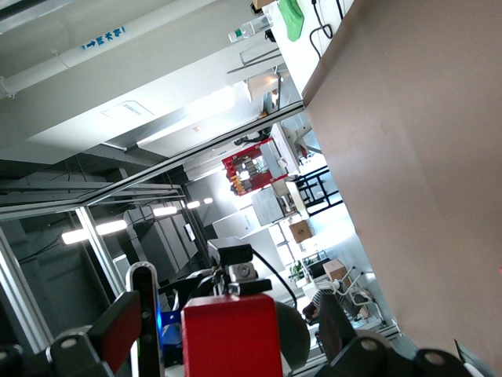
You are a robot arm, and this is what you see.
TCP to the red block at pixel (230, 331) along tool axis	3.4 centimeters
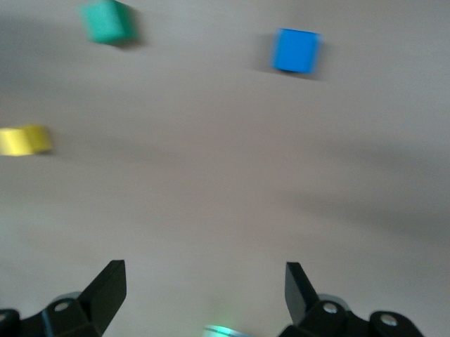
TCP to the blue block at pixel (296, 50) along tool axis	21.0 centimeters
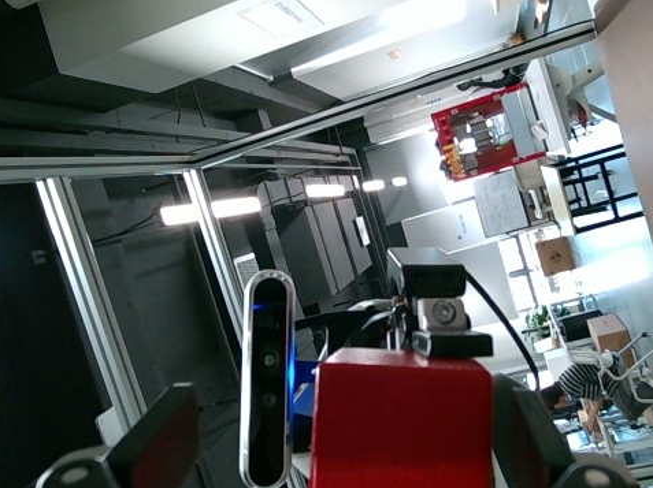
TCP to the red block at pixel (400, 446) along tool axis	1.4 centimeters
